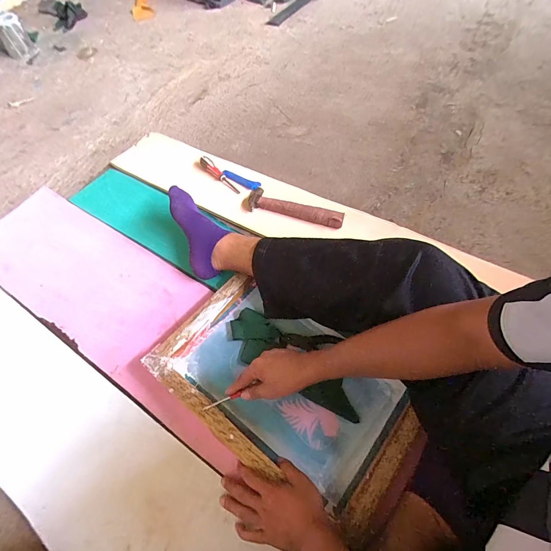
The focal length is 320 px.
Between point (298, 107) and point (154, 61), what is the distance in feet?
2.014

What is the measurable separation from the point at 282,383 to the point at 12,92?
1.404 metres

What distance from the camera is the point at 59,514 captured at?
0.529 m

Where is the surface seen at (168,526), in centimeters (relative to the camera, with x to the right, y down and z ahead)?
(-17.6, 41.1, 52.2)

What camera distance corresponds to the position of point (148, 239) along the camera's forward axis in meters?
0.805

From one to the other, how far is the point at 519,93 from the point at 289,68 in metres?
0.737

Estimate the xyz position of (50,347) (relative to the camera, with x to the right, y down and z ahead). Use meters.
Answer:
(-0.477, 0.152, 0.673)

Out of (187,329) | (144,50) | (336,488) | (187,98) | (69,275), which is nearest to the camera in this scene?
(336,488)

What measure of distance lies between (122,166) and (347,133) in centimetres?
69.5

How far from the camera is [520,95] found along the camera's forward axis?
96.4 cm

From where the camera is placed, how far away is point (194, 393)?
1.935 feet

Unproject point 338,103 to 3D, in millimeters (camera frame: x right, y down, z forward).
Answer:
(209, -572, 1056)

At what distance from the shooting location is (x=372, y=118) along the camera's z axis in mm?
1011

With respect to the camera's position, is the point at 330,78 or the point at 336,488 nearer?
the point at 336,488

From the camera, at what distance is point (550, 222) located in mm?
778

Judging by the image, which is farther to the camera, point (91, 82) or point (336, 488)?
point (91, 82)

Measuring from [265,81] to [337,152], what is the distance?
423mm

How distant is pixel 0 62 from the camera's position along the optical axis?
121.7 centimetres

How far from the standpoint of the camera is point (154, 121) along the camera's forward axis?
1041 mm

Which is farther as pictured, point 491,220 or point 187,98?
point 187,98

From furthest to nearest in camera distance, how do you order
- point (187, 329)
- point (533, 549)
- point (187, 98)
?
1. point (187, 98)
2. point (187, 329)
3. point (533, 549)

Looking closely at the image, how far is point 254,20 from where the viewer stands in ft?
4.162

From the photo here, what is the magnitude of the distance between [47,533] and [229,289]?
0.504 metres
